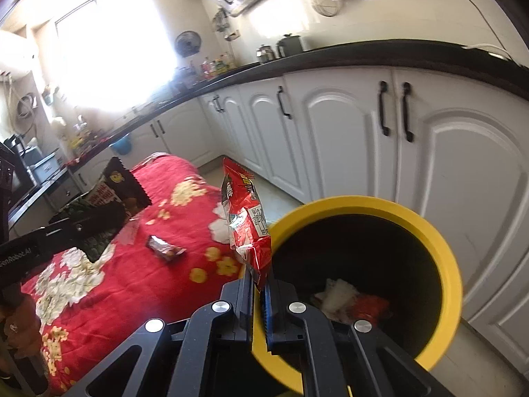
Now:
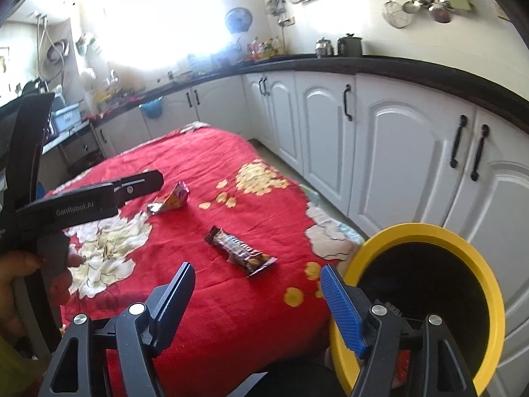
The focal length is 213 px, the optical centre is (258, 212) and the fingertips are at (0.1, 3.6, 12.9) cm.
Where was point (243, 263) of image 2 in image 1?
[163, 256]
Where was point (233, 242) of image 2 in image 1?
[158, 243]
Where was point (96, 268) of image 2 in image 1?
[80, 283]
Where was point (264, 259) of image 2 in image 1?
[176, 251]
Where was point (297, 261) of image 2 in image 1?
[200, 248]
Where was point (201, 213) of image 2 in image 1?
[147, 228]
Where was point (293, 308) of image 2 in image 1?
[198, 284]
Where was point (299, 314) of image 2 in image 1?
[205, 289]
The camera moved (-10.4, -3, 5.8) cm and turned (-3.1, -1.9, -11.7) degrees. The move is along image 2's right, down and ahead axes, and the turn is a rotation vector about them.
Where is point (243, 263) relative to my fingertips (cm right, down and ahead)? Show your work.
In image 1: (163, 256)
Lens distortion: too large to triangulate
Estimated depth ~ 19.3 cm
Right of the camera = (x - centre x) * depth / focal length = (243 - 258) * 19.3 / 213 = -1.4 cm
Down from the camera = (y - centre y) * depth / focal length = (263 - 212) * 19.3 / 213 = 4.6 cm
Offset = (right, down, depth) - fingertips = (-1.4, 4.6, 19.3) - (0.1, 3.6, 12.9) = (-1.5, 1.0, 6.4) cm
Would closing now pinch that exact spot? no
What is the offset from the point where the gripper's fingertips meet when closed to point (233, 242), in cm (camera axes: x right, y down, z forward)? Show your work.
In image 1: (158, 243)
Lens distortion: too large to triangulate
Estimated depth ~ 21.0 cm
Right of the camera = (x - centre x) * depth / focal length = (233 - 258) * 21.0 / 213 = -2.5 cm
Down from the camera = (y - centre y) * depth / focal length = (242 - 212) * 21.0 / 213 = 3.0 cm
Offset = (right, down, depth) - fingertips = (-2.5, 3.0, 21.0) - (0.1, 3.6, 12.9) = (-2.6, -0.6, 8.1) cm
Would closing now pinch that exact spot? no
